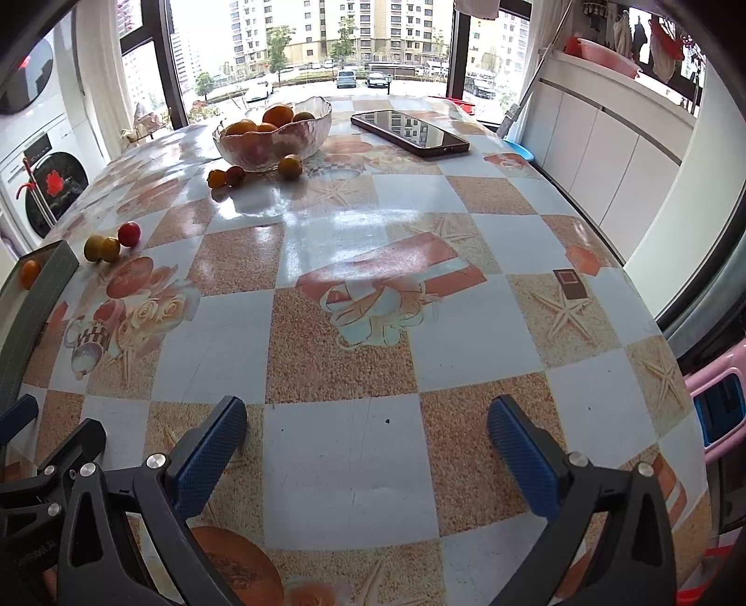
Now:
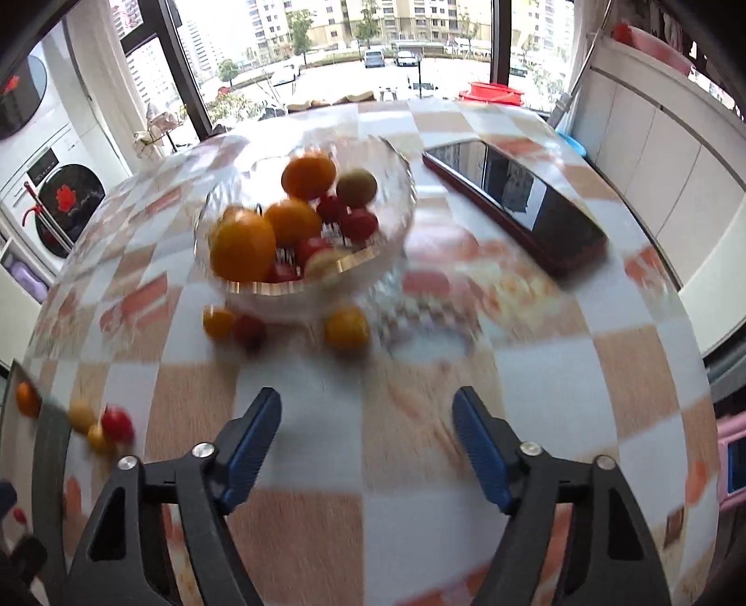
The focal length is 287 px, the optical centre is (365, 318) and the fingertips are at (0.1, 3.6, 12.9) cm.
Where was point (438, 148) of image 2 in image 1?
[362, 114]
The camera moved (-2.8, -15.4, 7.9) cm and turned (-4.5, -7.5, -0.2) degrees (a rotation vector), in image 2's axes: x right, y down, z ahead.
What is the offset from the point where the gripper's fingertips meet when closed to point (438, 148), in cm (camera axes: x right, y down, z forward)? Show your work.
Same point in image 1: (362, 114)
Lens distortion: too large to triangulate
Depth by eye: about 22.0 cm
Right of the camera: about 6.6 cm
Down from the camera: about -15.4 cm
Offset = (right, down, depth) - fingertips = (6.6, -15.4, 22.0) - (0.1, 3.6, 12.9) = (6.5, -19.0, 9.1) cm
If I closed now, would that point be between the fingertips? no
